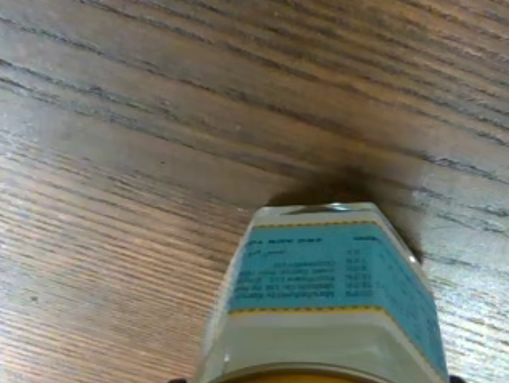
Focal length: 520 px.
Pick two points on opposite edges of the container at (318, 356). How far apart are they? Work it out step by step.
True size ≈ 3.9 cm
Edge pixels: (202, 356), (444, 356)
Apparent size = 444 − 202 = 242 px
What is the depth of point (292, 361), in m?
0.069
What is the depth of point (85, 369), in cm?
13.4
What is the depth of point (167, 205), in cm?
10.4
